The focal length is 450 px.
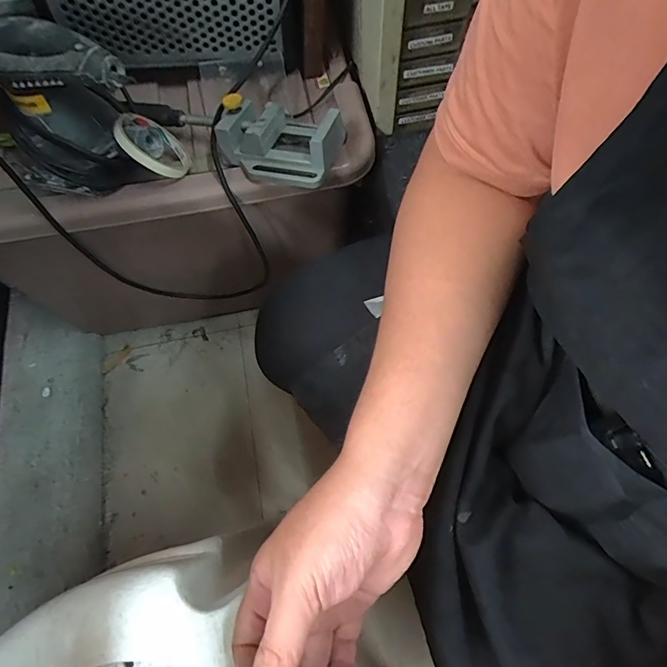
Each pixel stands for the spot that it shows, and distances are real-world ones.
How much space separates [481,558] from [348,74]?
589 mm

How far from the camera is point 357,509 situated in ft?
0.840

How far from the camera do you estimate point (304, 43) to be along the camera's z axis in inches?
22.36

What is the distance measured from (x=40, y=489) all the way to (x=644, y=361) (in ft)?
2.851

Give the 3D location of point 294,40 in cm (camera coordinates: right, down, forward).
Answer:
(-5.1, -38.0, 58.5)

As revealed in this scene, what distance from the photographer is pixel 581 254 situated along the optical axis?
0.237 meters

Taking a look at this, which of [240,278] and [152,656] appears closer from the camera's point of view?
[152,656]

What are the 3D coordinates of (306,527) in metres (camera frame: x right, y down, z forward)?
(-0.015, 0.111, 0.258)

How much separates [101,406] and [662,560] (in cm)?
81.7

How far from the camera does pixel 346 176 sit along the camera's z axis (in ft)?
1.814

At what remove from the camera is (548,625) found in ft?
1.136

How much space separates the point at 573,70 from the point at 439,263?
0.136 metres

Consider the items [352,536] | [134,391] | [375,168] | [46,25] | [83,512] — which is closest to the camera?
[352,536]

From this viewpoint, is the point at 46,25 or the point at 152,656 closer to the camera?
the point at 152,656

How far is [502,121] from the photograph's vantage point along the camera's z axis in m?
0.285

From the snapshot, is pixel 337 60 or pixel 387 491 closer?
pixel 387 491

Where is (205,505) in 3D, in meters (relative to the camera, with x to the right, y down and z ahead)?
(-0.214, 0.288, 0.756)

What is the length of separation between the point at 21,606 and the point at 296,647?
673mm

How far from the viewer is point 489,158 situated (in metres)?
0.315

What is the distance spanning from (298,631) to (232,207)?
46.1 cm

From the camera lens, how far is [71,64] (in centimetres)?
42.5

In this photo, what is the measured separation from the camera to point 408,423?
28.1 centimetres

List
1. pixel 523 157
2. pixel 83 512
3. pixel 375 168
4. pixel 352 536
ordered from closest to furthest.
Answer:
pixel 352 536
pixel 523 157
pixel 375 168
pixel 83 512
